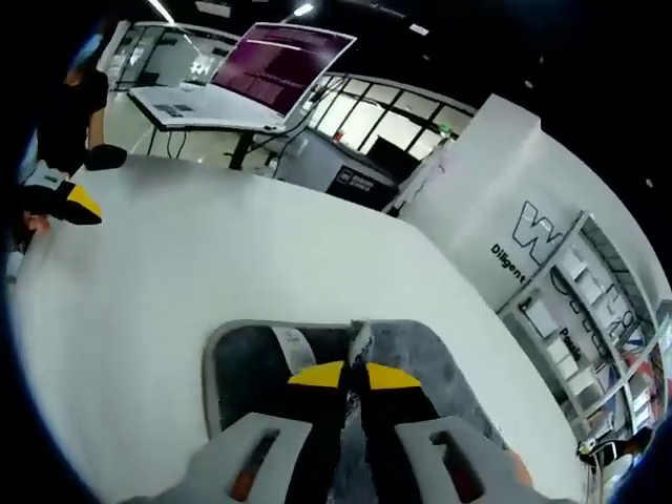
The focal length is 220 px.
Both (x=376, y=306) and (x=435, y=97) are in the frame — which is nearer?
(x=376, y=306)

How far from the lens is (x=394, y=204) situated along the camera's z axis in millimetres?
2437

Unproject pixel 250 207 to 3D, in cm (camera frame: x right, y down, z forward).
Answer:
(-16.7, -9.3, 34.2)

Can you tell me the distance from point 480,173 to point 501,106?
995 mm

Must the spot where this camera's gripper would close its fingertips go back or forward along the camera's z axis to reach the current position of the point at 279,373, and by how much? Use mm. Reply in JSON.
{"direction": "forward", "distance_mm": 38}

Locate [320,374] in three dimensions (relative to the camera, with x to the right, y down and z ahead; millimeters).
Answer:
(-13, 50, 90)

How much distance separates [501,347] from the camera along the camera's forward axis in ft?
1.682

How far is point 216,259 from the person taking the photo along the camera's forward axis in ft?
0.731

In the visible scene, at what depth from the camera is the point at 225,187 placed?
345 millimetres

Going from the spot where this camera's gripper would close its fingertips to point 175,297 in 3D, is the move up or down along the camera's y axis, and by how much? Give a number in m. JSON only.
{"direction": "up", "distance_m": 0.022}

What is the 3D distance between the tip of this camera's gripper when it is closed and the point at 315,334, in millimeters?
109

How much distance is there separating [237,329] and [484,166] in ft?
8.732

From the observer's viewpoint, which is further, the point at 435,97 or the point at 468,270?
the point at 435,97

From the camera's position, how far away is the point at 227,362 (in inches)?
5.78

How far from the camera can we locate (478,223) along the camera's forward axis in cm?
214.9

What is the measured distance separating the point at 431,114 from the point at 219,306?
404.1 cm

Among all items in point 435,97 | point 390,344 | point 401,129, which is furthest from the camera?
point 401,129

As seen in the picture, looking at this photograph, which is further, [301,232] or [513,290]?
[513,290]

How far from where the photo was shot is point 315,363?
18.9cm

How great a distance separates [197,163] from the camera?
34.9 centimetres

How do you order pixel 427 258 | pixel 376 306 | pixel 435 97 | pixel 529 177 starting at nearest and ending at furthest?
1. pixel 376 306
2. pixel 427 258
3. pixel 529 177
4. pixel 435 97

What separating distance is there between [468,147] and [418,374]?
2.663 m

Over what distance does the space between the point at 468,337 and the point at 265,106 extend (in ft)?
2.151

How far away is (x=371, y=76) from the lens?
3595mm

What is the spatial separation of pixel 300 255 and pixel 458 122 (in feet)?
11.992

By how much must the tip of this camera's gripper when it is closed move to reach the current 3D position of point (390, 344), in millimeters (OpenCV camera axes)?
(40, 49, 136)

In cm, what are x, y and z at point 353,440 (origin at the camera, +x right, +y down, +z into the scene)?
(0.3, 15.1, 14.4)
